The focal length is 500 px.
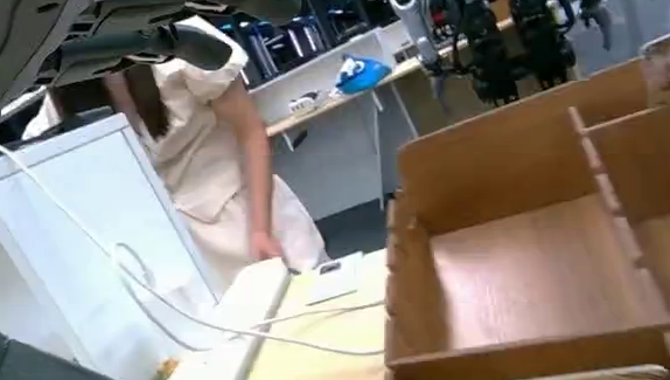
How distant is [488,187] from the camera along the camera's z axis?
0.965ft

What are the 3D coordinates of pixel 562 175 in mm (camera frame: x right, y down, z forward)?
(123, -8, 284)

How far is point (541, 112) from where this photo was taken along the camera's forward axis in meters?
0.269

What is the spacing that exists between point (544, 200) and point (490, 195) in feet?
0.094

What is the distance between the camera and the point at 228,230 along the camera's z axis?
853 millimetres

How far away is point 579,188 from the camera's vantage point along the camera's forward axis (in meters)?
0.286

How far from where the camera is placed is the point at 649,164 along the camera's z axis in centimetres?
25.0

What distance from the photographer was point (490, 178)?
291mm

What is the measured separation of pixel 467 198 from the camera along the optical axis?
11.79 inches

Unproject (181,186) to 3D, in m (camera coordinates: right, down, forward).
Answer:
(-0.269, -0.006, 0.855)

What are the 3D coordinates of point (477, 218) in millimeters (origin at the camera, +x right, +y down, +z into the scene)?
(84, 17, 304)

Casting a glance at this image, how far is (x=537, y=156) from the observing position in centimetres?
28.1

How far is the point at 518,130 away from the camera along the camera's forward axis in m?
0.275
